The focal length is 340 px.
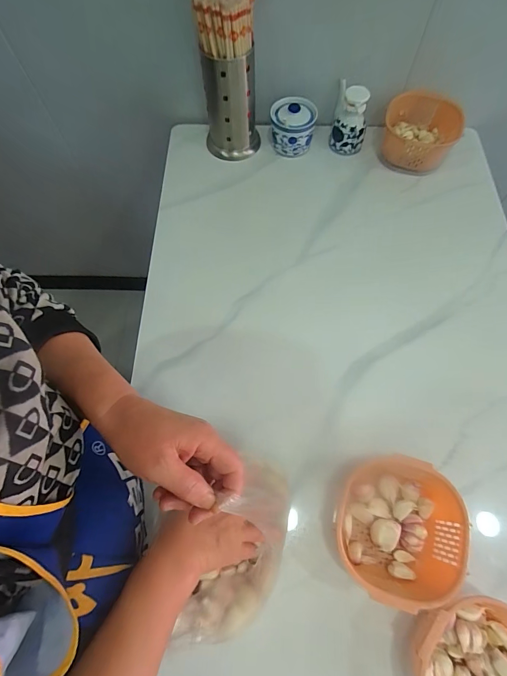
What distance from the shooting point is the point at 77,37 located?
718mm

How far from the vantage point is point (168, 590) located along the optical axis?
0.299 meters

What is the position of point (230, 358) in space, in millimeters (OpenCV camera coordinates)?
(-37, 37, 574)

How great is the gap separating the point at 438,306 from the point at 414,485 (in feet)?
1.050

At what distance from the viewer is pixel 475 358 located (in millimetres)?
567

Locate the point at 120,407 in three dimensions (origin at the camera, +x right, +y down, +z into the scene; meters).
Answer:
(-0.106, 0.056, 0.273)

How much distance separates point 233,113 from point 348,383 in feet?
1.845

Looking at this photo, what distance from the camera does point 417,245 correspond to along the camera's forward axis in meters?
0.653

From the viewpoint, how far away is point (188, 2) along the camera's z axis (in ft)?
1.830

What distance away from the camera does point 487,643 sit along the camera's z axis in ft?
1.226

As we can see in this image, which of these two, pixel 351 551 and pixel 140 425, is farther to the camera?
pixel 351 551

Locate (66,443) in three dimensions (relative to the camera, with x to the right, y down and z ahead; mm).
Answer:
(-150, 86, 274)

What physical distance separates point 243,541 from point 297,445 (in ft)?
0.550

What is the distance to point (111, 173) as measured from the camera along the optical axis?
0.924 meters

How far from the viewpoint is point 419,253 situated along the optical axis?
64.9cm

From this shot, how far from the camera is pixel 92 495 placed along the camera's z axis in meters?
0.333

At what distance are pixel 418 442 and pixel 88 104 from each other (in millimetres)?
978

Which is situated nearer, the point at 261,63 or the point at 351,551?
the point at 351,551

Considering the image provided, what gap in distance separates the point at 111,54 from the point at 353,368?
794 mm

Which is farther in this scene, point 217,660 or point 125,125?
point 125,125

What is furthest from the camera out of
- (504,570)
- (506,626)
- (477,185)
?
(477,185)

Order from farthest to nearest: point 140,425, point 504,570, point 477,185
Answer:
1. point 477,185
2. point 504,570
3. point 140,425

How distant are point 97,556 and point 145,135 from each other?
0.854 meters
